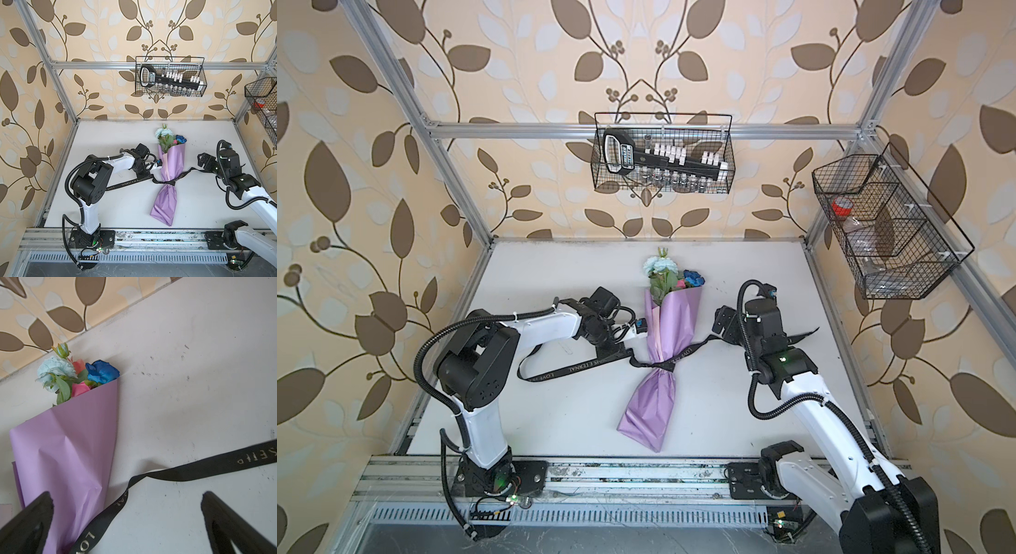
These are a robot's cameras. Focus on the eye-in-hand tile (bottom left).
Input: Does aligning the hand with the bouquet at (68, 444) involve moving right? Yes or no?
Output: No
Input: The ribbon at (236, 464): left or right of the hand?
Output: Right
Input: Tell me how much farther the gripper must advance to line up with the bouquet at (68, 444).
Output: 122 mm
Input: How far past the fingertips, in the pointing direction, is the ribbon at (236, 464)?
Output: 96 mm
